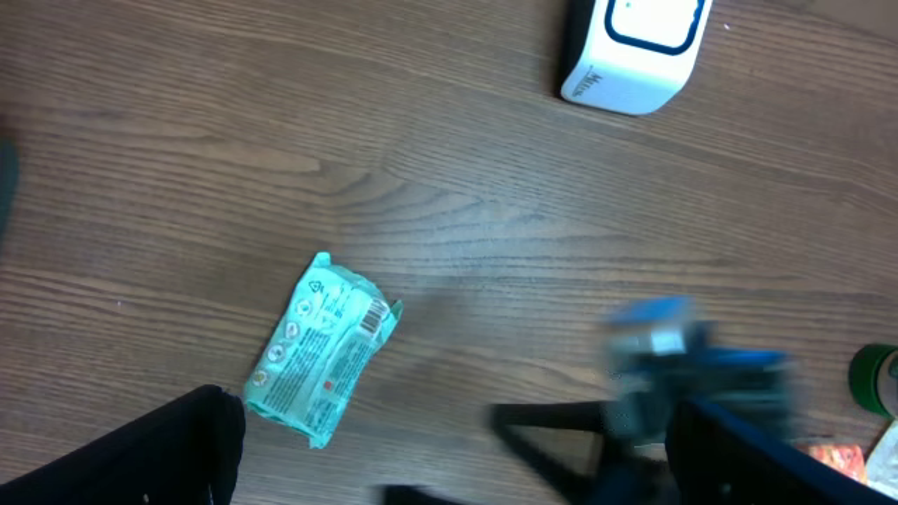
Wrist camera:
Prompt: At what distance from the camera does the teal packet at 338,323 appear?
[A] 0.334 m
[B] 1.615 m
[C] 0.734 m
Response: [A] 0.334 m

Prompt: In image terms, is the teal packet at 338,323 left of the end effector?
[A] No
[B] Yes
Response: [B] Yes

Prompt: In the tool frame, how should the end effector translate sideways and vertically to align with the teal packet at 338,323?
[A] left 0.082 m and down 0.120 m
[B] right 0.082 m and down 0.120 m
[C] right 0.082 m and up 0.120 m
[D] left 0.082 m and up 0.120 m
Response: [A] left 0.082 m and down 0.120 m

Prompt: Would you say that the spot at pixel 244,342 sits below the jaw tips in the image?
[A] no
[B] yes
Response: [A] no

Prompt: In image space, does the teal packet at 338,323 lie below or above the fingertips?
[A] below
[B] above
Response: [B] above

